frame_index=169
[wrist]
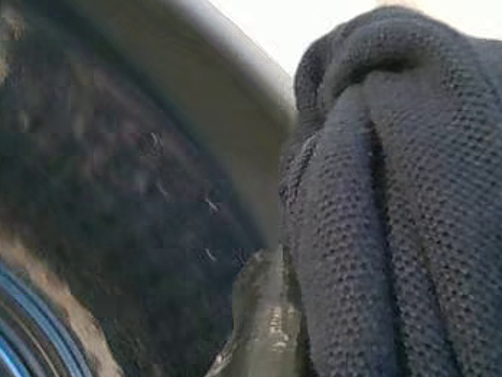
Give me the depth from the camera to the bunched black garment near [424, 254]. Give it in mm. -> I'd estimate 60 millimetres.
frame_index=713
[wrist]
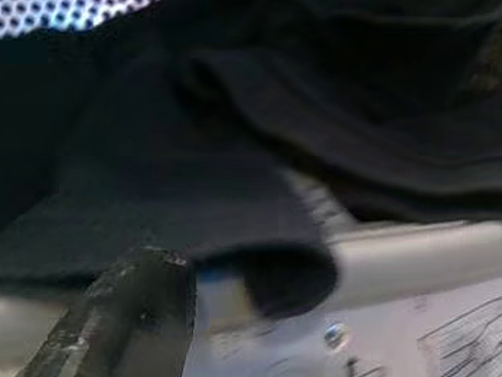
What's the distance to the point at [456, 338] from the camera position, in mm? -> Looks like 176 millimetres.
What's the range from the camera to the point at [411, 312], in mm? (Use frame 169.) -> About 59 millimetres.
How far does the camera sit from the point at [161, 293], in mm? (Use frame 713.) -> Depth: 86 millimetres.
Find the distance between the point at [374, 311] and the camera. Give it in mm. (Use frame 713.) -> Maybe 163 millimetres.
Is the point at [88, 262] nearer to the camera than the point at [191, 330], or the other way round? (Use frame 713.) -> The point at [191, 330] is the nearer one.
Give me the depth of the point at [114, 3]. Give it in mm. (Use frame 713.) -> I'd say 674 millimetres.
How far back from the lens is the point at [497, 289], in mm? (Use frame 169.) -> It's 57 millimetres away.
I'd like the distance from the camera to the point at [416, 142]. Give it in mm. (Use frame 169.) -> 65 millimetres or so.
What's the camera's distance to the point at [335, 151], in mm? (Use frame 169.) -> Looks like 68 millimetres.
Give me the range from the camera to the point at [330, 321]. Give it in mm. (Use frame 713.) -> Close to 159 millimetres.
